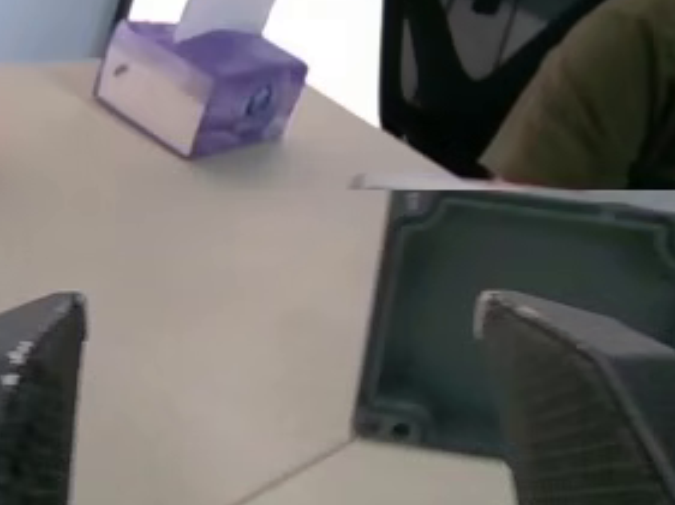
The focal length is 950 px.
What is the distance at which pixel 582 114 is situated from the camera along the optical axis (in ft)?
3.149

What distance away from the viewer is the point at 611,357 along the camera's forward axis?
0.261ft

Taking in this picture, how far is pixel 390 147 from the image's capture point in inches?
32.56

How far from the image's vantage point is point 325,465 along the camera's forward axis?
0.418m

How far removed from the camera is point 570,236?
16.6 cm

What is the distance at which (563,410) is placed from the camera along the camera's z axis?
85mm

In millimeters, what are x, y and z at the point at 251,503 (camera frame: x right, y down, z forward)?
(-35, 101, 380)

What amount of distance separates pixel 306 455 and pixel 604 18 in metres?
0.682

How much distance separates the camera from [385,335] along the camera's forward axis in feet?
0.563

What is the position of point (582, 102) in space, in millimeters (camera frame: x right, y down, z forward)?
(234, -146, 959)

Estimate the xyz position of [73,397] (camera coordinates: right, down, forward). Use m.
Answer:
(-0.025, 0.014, 0.088)

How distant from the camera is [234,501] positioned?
1.242ft

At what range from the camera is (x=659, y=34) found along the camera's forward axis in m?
0.937

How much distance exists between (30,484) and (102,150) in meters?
0.555
